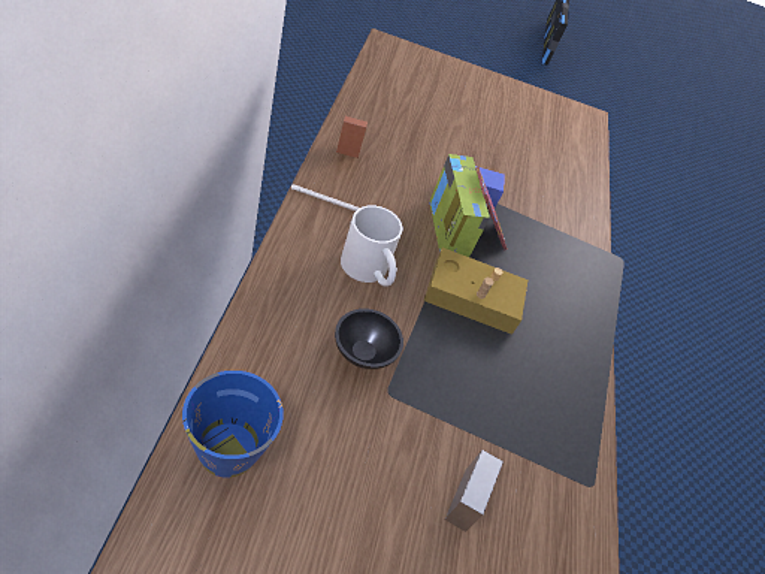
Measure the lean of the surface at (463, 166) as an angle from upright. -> 90 deg.
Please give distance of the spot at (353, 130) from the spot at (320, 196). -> 133 mm.
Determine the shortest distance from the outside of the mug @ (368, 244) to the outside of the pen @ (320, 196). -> 64 mm.
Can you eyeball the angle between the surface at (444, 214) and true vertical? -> 0 deg.
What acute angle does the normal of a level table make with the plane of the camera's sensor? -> 48 deg.
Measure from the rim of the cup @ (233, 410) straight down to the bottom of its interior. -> 82 mm.
